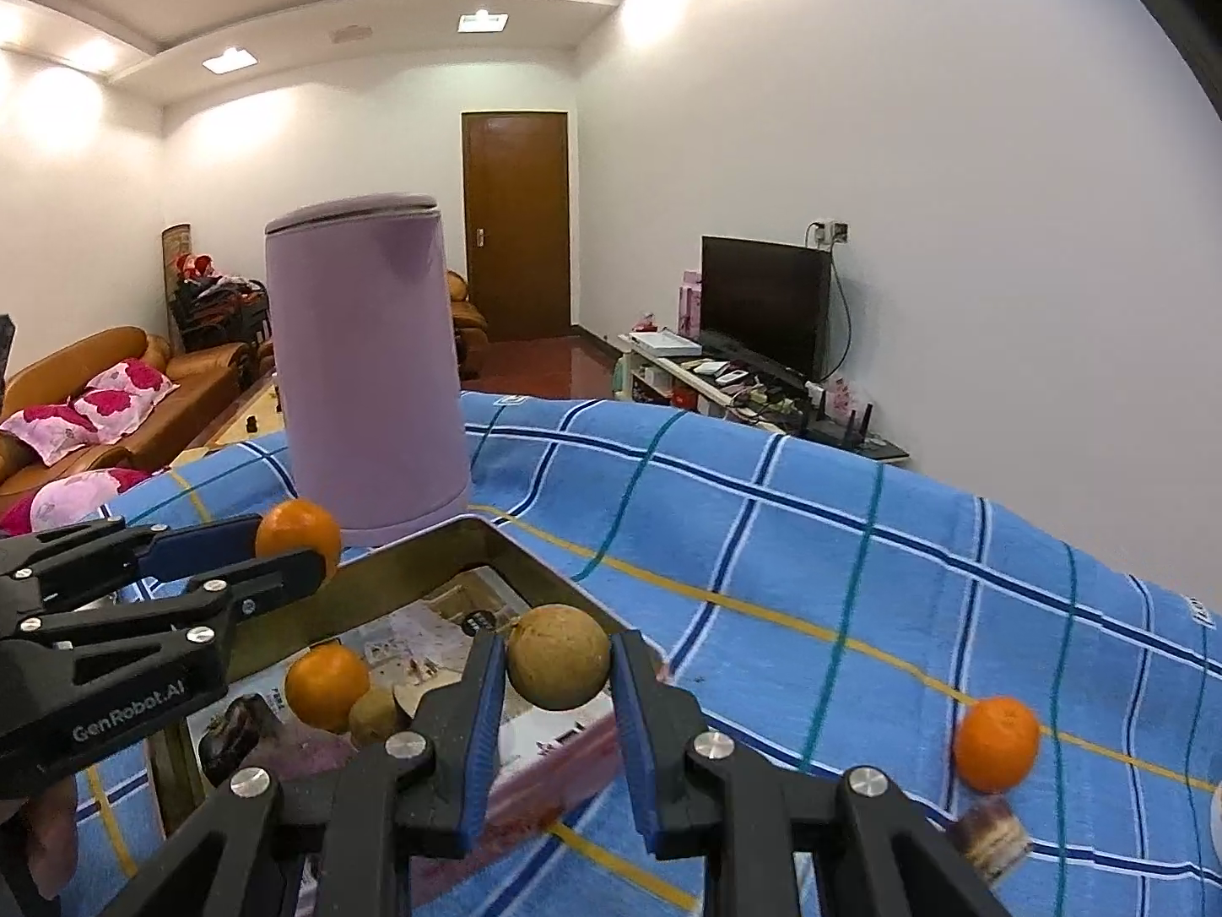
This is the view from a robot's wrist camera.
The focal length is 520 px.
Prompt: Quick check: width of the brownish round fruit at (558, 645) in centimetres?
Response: 2.3 cm

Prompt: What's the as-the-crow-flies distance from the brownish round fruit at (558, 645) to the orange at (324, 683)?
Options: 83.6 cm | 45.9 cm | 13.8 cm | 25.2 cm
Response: 13.8 cm

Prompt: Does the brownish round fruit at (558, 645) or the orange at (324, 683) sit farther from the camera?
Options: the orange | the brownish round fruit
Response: the orange

